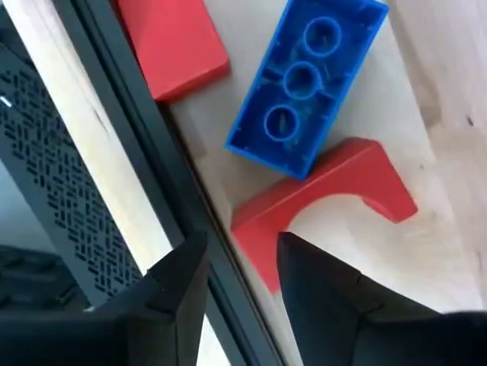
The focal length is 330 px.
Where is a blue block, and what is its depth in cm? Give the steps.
Pixel: (306, 82)
Endpoints: (264, 58), (346, 94)
Span in the image = √((346 - 264)² + (94 - 58)²) = 90 px
Physical span ≈ 3.2 cm
Depth = focal length · physical span / span in the image = 330 · 3.2 / 90 = 11.7 cm
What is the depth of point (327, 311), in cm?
6.8
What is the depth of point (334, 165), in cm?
11.6
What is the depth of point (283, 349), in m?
0.159
